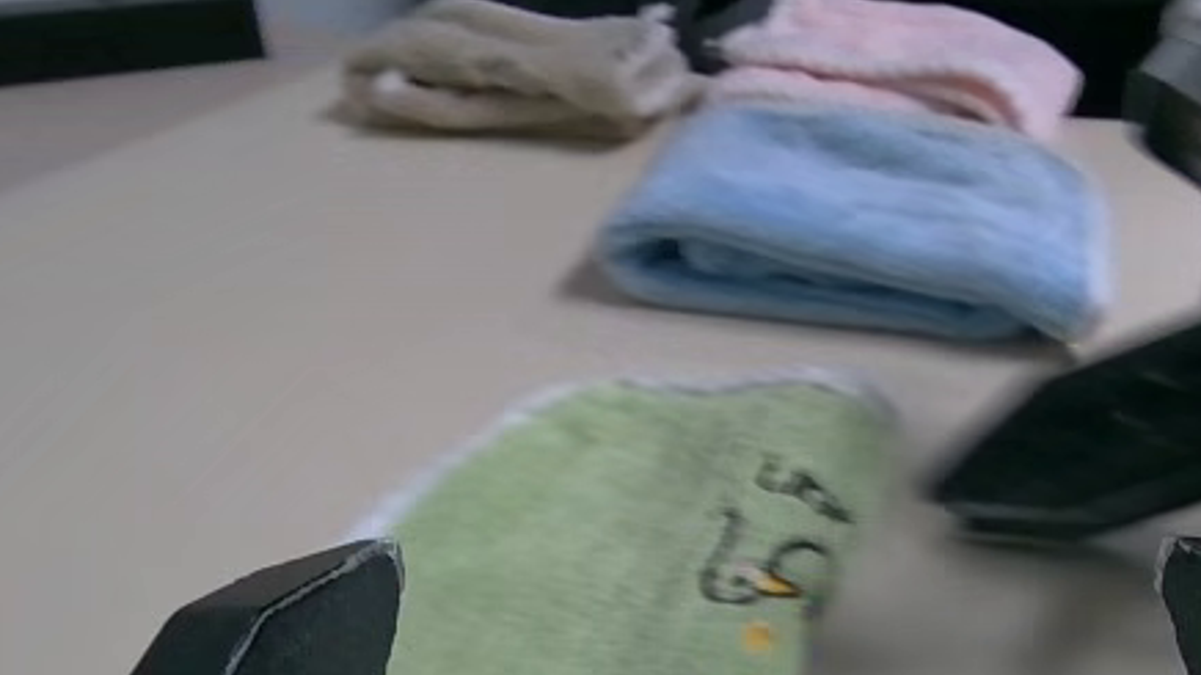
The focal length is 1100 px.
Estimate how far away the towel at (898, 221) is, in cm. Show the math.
True size: about 16.4 cm
Endpoints: (631, 192), (1105, 245)
Apparent size = sqrt((1105 - 631)^2 + (245 - 192)^2) = 477 px
Distance = focal length * true size / apparent size = 1100 * 16.4 / 477 = 37.8 cm
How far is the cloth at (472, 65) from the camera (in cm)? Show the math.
True size: about 17.8 cm
Endpoints: (347, 60), (691, 75)
Apparent size = sqrt((691 - 347)^2 + (75 - 60)^2) = 344 px
Distance = focal length * true size / apparent size = 1100 * 17.8 / 344 = 56.9 cm
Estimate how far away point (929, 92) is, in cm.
50.6
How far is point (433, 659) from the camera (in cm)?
23.5
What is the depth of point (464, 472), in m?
0.293
